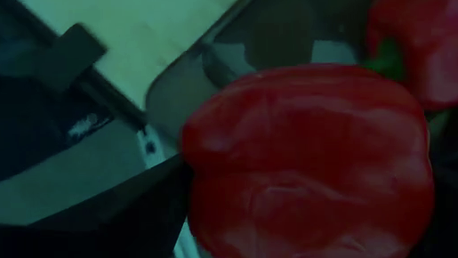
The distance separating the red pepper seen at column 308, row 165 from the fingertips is 3.2 cm.
